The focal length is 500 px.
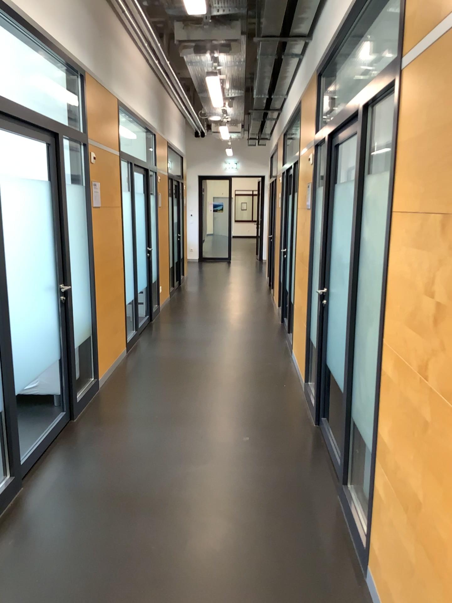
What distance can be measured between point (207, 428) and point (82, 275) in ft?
5.37

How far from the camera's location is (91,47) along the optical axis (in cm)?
406

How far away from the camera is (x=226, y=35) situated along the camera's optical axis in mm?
4441

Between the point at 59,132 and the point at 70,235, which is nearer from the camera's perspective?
the point at 59,132

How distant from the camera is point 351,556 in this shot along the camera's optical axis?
90.0 inches

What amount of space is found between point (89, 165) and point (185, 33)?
1580 mm

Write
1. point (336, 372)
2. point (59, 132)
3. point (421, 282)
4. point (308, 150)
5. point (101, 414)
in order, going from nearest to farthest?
point (421, 282) → point (336, 372) → point (59, 132) → point (101, 414) → point (308, 150)

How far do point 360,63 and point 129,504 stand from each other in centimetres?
382

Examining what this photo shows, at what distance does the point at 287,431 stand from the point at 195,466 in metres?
0.81

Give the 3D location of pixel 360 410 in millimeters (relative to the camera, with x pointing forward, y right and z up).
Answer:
(2262, 612, -521)

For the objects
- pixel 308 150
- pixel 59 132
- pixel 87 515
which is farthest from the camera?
pixel 308 150

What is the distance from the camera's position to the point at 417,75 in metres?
1.53

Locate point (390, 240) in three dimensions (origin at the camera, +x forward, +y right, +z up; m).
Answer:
(1.73, 0.57, 0.19)

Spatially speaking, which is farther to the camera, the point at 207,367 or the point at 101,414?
the point at 207,367

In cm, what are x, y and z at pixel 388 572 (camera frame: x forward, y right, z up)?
(180, 59, -100)

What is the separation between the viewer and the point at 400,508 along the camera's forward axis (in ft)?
5.56

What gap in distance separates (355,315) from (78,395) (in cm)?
256

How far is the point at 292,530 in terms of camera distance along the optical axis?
2.46 m

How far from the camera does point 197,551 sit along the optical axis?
2.32 metres

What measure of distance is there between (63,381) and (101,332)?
86 cm

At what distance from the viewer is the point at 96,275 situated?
4254mm

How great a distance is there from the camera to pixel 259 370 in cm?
486

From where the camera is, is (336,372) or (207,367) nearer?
(336,372)
